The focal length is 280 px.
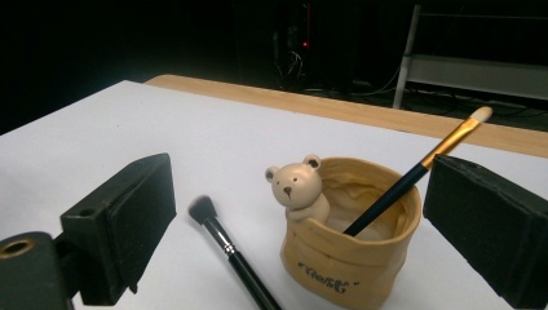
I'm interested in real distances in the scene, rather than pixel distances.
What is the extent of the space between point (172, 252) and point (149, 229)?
0.181 m

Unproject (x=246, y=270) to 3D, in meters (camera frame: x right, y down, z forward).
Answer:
(-0.020, 0.085, 0.206)

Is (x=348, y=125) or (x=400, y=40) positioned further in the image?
(x=400, y=40)

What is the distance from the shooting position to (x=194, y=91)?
22.06 inches

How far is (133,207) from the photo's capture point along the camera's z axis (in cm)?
6.9

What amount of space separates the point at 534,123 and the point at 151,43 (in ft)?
6.815

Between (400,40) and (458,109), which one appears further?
(458,109)

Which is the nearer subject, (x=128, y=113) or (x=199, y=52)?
(x=128, y=113)

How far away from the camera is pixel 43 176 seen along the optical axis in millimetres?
341

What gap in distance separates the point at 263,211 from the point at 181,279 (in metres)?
0.090

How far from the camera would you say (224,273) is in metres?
0.219

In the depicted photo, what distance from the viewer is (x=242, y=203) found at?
0.278 metres

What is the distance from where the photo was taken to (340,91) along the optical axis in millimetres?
1772

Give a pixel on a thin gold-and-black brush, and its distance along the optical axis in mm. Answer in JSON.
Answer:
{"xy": [415, 175], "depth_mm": 166}

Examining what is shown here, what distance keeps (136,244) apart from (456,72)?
65.84 inches

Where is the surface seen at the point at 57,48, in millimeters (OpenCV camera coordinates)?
(-792, -391, 1023)

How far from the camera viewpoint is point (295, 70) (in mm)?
1906

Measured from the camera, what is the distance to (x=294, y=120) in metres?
0.399

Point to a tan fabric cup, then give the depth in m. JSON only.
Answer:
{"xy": [343, 265], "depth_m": 0.156}
